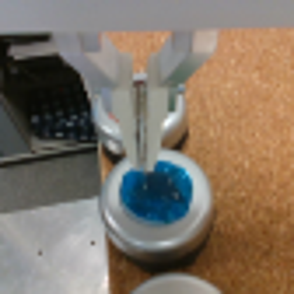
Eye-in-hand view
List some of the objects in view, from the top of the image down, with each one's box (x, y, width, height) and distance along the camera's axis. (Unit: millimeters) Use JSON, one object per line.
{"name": "black keyboard", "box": [28, 84, 70, 60], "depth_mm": 1764}
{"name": "silver metal bowl", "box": [91, 88, 98, 66], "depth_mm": 250}
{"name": "silver metal bowl", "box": [102, 150, 112, 116], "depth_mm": 199}
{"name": "blue gel", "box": [119, 161, 73, 63], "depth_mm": 207}

